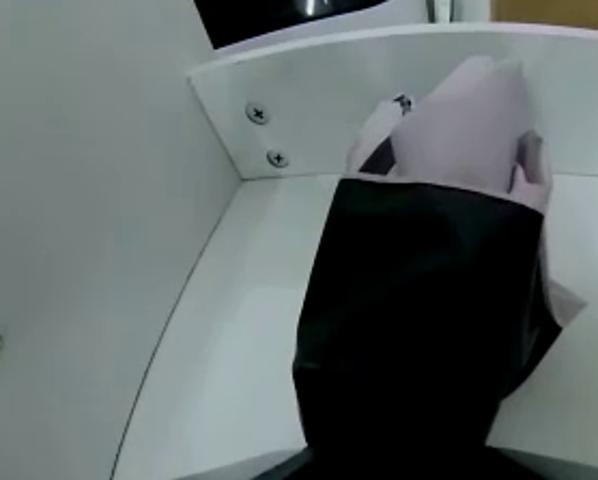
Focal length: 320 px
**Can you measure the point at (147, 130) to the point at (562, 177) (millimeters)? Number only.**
211

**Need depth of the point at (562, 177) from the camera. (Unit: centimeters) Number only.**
13.2

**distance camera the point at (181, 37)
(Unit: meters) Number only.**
0.174

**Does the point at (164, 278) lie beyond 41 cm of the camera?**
no

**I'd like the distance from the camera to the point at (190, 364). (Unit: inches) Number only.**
5.6

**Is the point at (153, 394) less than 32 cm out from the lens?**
yes

